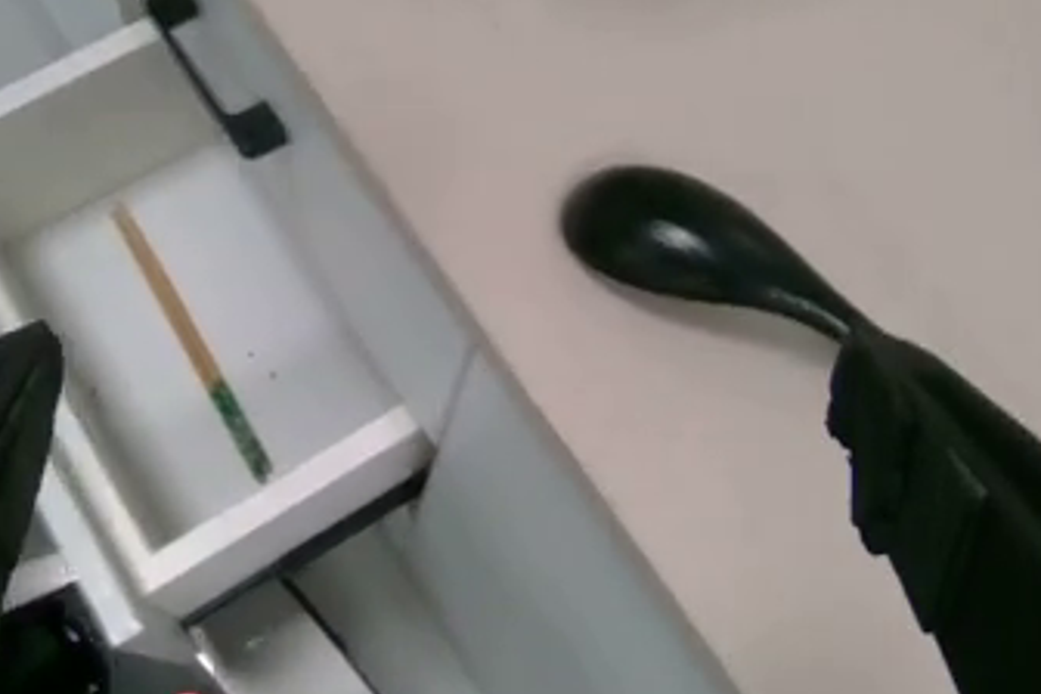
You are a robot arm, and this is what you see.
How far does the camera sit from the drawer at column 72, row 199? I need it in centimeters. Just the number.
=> 74.3
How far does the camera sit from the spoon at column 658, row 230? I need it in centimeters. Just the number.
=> 27.6
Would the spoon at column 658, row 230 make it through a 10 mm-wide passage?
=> no
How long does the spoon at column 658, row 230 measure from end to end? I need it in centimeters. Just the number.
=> 7.7
